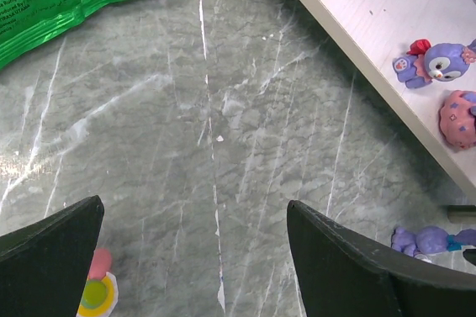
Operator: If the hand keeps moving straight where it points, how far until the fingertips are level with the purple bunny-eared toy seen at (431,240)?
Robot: 7.5 cm
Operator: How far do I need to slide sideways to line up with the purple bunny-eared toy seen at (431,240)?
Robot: Right by 23.6 cm
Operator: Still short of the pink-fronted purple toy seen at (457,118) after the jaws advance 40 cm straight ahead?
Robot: No
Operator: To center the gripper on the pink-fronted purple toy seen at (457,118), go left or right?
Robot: Right
